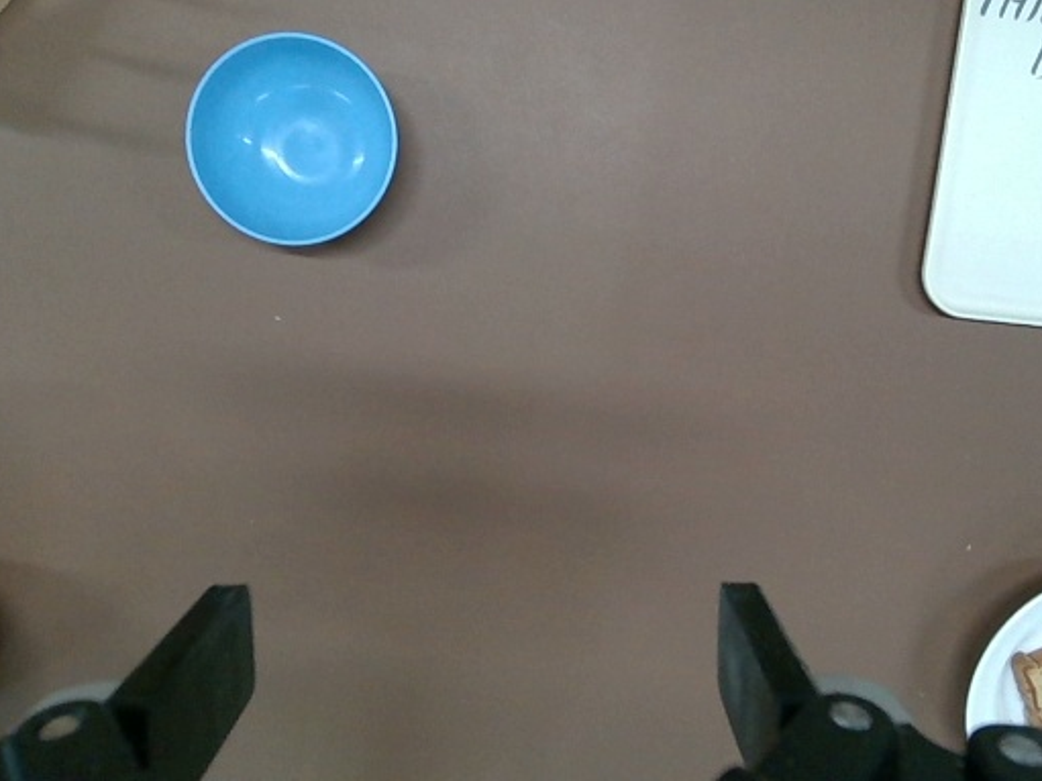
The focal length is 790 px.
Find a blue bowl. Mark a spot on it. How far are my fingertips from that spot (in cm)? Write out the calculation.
Where the fingertips would meet: pixel (489, 599), depth ≈ 16.4 cm
Blue bowl: pixel (290, 117), depth ≈ 53.7 cm
Forward = object depth - fingertip depth = 53.7 - 16.4 = 37.3 cm
Right of the fingertips ≈ -15.9 cm
Down from the fingertips ≈ -18.7 cm
Distance = √(forward² + right² + down²) = √(37.3² + (-15.9)² + (-18.7)²) = 44.7 cm
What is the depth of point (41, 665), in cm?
58.8
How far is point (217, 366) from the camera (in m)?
0.569
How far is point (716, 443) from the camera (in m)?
0.588
